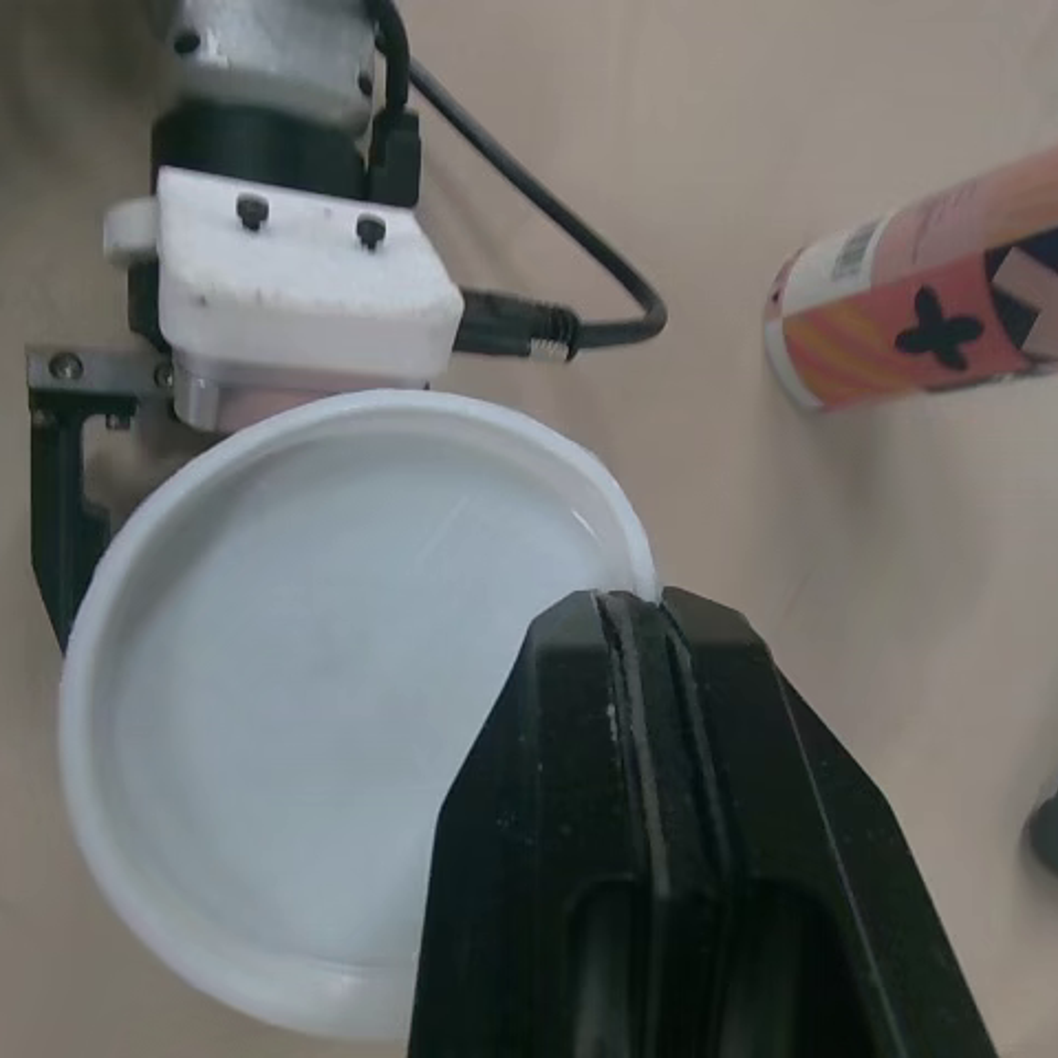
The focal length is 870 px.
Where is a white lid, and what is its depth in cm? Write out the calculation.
Location: (305, 618)
Endpoints: (160, 957), (479, 403)
Apparent span = √((479 - 160)² + (957 - 403)²) = 639 px
Actual span ≈ 6.9 cm
Distance from the camera = focal length · actual span / apparent span = 870 · 6.9 / 639 = 9.4 cm
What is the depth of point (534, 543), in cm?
10.6
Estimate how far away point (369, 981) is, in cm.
9.8
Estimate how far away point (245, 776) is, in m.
0.100
